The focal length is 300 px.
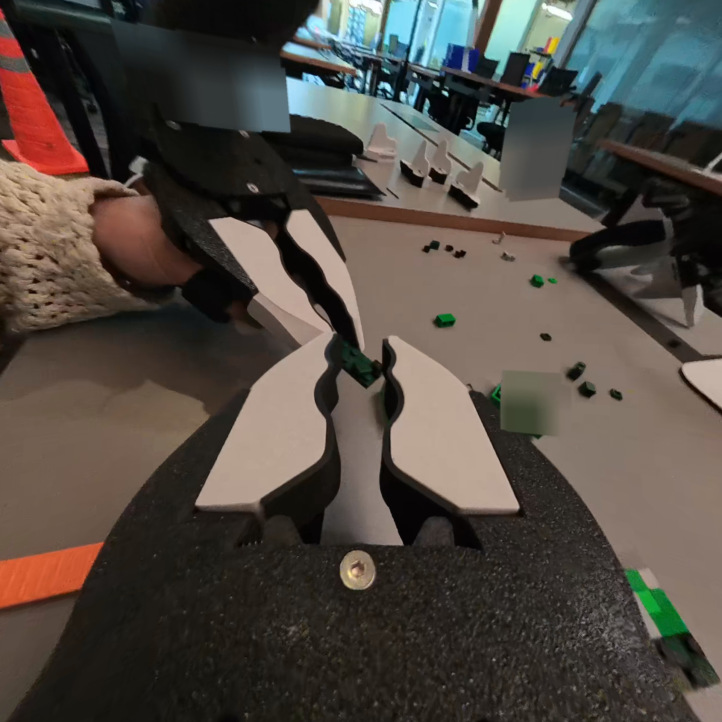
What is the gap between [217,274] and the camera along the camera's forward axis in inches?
5.92

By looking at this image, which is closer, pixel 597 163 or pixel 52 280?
pixel 52 280

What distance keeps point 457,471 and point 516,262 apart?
1.413 feet

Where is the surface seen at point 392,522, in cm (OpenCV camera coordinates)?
(1.7, 8.4, 15.8)

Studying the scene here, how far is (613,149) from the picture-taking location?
5.053 feet

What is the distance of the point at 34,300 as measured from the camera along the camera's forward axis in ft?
0.563

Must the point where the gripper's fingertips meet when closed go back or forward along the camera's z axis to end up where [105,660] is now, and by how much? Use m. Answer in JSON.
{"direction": "back", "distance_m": 0.103}

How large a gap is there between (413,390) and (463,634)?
59mm

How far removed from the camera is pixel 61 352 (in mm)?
187

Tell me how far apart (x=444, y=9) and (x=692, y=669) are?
267.24 inches

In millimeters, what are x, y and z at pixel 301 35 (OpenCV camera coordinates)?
(-485, -2650, 2466)

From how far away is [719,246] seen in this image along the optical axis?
34.6cm

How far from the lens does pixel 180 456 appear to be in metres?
0.072

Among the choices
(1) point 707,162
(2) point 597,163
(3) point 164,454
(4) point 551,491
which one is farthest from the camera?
(2) point 597,163

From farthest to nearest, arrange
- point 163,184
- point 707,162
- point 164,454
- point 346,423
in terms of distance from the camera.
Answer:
1. point 707,162
2. point 346,423
3. point 164,454
4. point 163,184

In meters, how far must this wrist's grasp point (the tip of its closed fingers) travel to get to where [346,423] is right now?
0.071

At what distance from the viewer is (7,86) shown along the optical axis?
143.6 centimetres

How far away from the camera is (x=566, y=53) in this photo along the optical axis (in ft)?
12.971

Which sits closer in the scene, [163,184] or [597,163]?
[163,184]

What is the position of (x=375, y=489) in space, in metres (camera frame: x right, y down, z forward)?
(0.008, 0.071, 0.168)

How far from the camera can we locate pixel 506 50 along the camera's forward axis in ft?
14.181

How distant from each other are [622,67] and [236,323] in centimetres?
568.2

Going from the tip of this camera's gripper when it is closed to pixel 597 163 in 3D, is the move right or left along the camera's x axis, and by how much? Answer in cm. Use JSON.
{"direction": "right", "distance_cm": 296.8}

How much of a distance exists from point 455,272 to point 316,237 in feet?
0.763

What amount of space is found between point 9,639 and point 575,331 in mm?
435

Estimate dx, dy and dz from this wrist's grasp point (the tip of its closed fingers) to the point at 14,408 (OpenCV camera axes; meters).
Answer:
(-0.182, 0.035, 0.016)

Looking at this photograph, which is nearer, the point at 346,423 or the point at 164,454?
the point at 164,454
